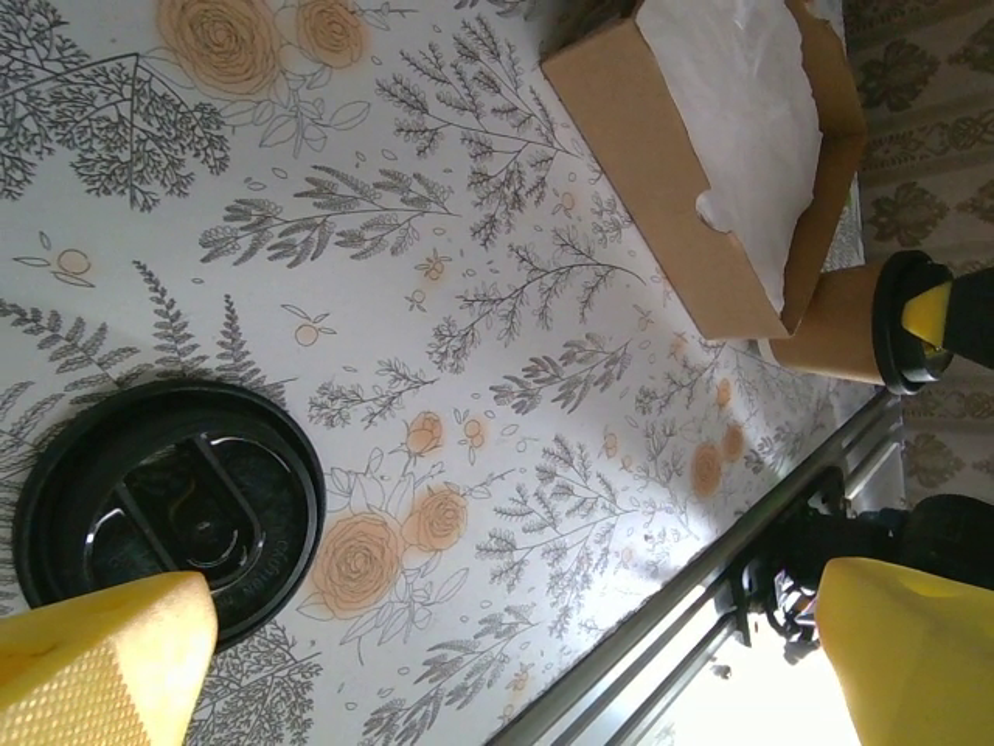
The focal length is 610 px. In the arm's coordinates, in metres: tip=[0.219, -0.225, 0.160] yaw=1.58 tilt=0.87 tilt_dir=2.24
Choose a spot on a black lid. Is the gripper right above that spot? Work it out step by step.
Black lid: at (180, 474)
Where the gripper would land: (236, 501)
Error right in the picture: about -0.016 m
Error up in the picture: about 0.009 m
Picture right, in the arm's axes = (cos(yaw), sin(yaw)) = (cos(1.58), sin(1.58)) = (-0.009, 1.000)
Picture up, in the arm's axes = (-sin(yaw), cos(yaw)) = (-1.000, -0.009)
Move = error right * picture right + error up * picture up = -0.016 * (-0.009, 1.000) + 0.009 * (-1.000, -0.009) = (-0.009, -0.016) m
Goal = tip + move = (0.219, -0.225) + (-0.009, -0.016) = (0.210, -0.241) m
Distance to move = sqrt((-0.009)^2 + (-0.016)^2) = 0.018 m
Lined up (within 0.02 m)? 0.018 < 0.02, so yes
